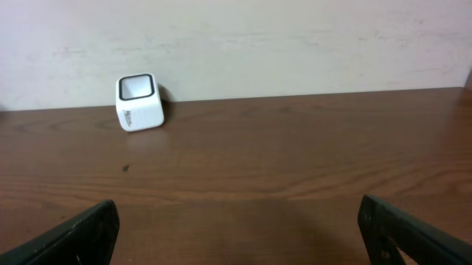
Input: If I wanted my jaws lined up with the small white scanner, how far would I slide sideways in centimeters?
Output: 19 centimetres left
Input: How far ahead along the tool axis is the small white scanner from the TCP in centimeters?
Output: 38 centimetres
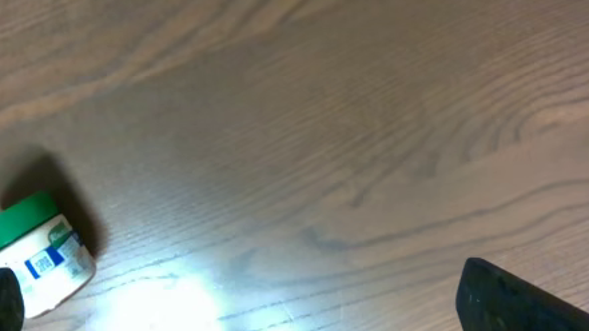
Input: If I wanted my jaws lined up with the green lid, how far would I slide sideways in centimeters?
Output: 17 centimetres left
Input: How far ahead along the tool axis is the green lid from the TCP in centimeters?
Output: 20 centimetres
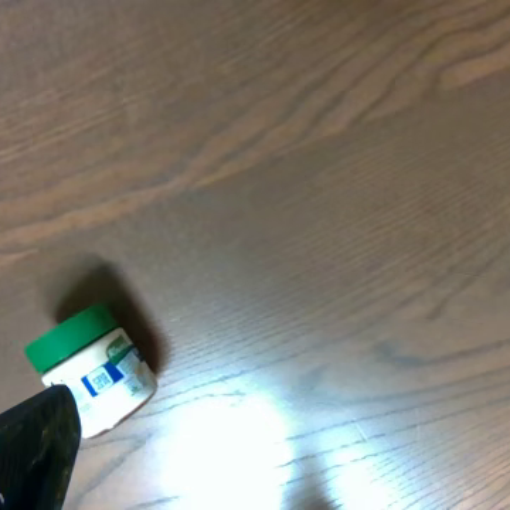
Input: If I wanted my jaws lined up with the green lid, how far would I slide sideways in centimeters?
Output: 16 centimetres left
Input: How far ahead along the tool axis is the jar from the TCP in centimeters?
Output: 19 centimetres
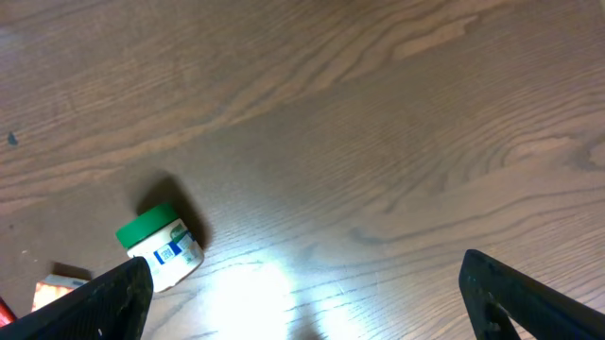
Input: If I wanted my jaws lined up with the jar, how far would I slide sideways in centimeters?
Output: 15 centimetres left
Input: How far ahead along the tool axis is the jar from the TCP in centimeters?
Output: 19 centimetres
